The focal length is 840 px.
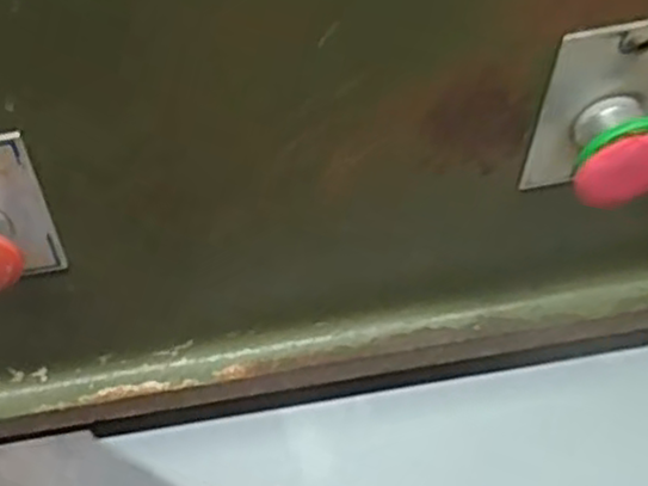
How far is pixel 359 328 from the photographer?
1.541 feet

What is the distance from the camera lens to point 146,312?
0.43 metres

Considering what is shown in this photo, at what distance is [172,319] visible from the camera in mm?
440

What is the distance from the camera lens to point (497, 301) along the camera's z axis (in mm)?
487

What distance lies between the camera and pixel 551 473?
0.49 m

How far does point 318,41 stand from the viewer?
0.997ft

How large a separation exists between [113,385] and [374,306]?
0.15m

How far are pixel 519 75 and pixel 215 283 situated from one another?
0.17 meters

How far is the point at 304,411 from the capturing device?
50.2 centimetres

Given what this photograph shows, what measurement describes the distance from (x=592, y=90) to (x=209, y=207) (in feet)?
0.54

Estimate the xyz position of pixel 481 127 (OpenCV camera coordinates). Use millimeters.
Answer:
(64, -49, 369)

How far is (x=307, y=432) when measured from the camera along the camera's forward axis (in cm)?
49.5

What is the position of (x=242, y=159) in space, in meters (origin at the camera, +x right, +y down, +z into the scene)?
(-0.034, -0.035, 0.346)

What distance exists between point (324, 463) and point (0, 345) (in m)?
0.19

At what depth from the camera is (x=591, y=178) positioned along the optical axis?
36.3cm

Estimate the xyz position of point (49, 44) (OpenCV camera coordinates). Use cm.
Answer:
(-9.5, -6.9, 27.6)

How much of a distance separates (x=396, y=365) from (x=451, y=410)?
0.181 ft
